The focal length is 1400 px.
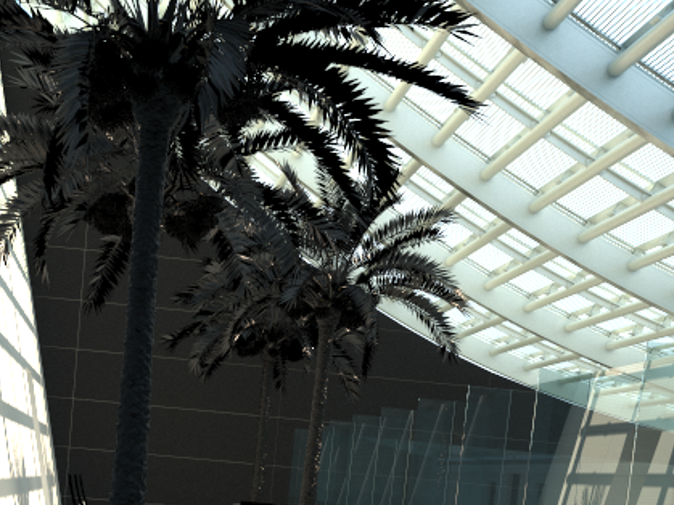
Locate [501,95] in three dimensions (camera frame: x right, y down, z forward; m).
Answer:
(2.27, -2.09, 21.59)

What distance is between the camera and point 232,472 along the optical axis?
117 feet

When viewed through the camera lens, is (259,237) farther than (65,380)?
No

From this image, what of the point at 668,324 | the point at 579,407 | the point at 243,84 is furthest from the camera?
the point at 668,324

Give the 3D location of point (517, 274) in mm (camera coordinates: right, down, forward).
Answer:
(3421, 471, 28259)

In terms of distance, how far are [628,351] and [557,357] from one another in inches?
132

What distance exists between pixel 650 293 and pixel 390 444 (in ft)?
17.4

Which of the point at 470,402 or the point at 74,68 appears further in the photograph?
the point at 470,402

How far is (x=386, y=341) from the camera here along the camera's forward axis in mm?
36785

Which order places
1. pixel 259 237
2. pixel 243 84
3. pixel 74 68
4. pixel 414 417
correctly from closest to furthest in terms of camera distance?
1. pixel 74 68
2. pixel 243 84
3. pixel 414 417
4. pixel 259 237

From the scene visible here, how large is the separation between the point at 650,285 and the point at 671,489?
1368 centimetres

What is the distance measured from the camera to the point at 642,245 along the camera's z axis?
24.5 m

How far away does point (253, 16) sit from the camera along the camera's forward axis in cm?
1142

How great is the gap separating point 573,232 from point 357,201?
474 inches

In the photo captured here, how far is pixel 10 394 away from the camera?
918 inches

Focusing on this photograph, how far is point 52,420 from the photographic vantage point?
3525 centimetres

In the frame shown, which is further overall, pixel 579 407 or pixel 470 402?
pixel 470 402

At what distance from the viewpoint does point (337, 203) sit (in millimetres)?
24160

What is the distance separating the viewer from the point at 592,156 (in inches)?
851

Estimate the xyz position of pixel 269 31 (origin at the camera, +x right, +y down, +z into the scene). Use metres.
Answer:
(-0.55, -1.65, 11.70)

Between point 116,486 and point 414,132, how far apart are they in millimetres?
14048

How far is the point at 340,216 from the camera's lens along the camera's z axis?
2448 cm

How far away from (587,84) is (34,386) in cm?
1625
